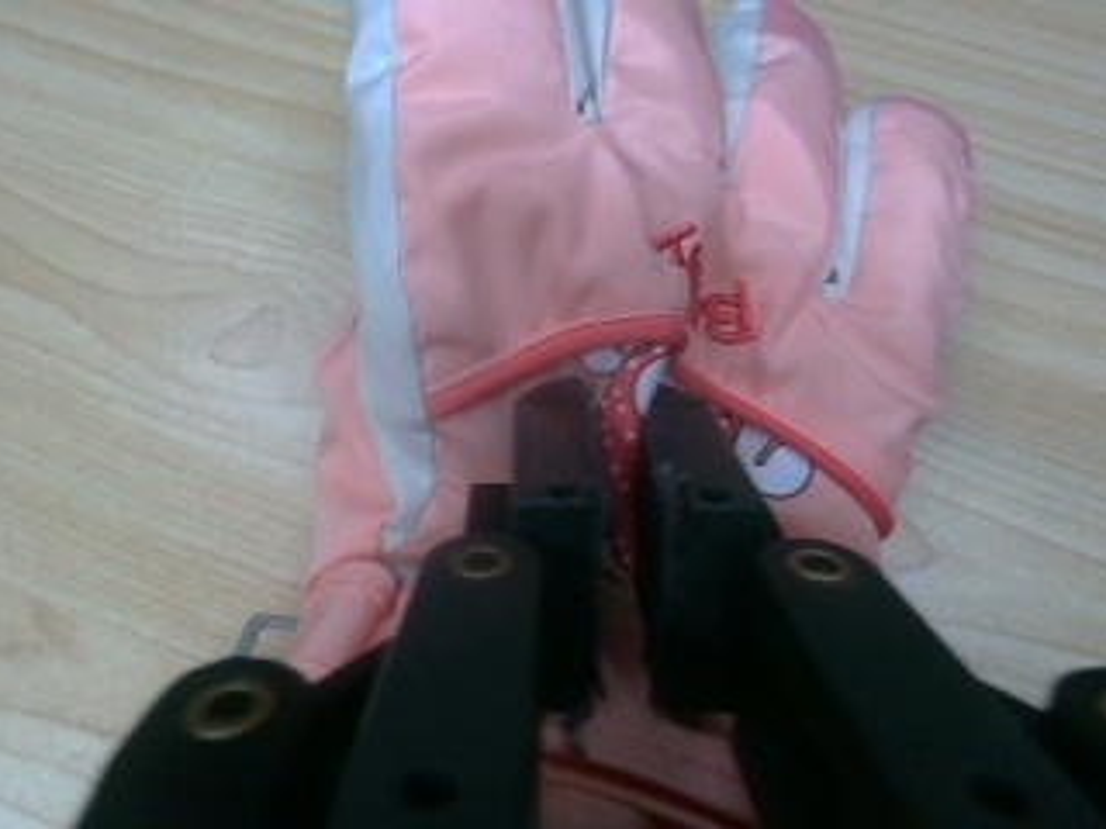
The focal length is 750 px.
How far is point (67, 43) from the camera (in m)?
0.170
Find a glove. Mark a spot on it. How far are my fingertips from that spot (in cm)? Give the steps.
Where the fingertips would meet: at (589, 471), depth ≈ 11.2 cm
Glove: at (533, 139), depth ≈ 9.8 cm
Ahead = object depth - fingertip depth = 9.8 - 11.2 = -1.4 cm
Right of the fingertips ≈ -0.8 cm
Down from the fingertips ≈ -4.4 cm
Straight-line distance = √(ahead² + right² + down²) = √((-1.4)² + (-0.8)² + (-4.4)²) = 4.7 cm
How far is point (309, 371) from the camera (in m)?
0.136
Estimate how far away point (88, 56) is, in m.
0.168
